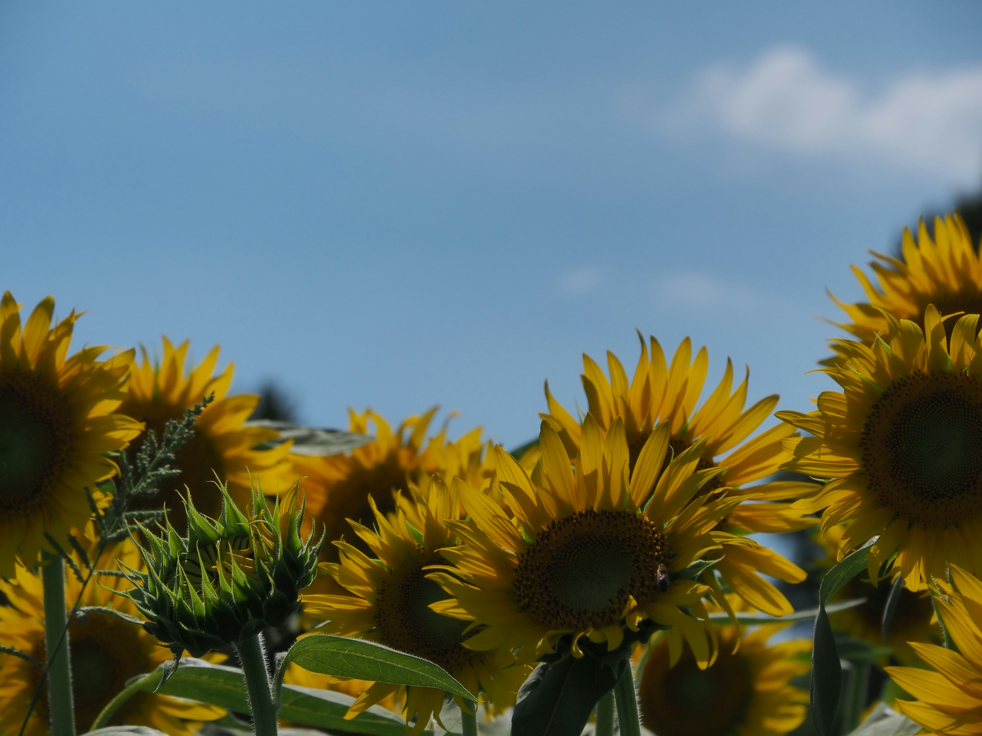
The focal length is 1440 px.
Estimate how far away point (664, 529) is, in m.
0.82
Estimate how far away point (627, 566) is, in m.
0.81
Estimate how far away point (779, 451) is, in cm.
97.2
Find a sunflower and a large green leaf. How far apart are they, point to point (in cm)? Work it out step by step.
Sunflower: pixel (586, 549), depth ≈ 82.8 cm
Large green leaf: pixel (366, 663), depth ≈ 76.8 cm
Gap in the image plane ≈ 13.2 cm
Depth gap = 82.8 - 76.8 = 6.0 cm
Straight-line distance = √(gap in the image plane² + depth gap²) = √(13.2² + 6.0²) = 14.5 cm
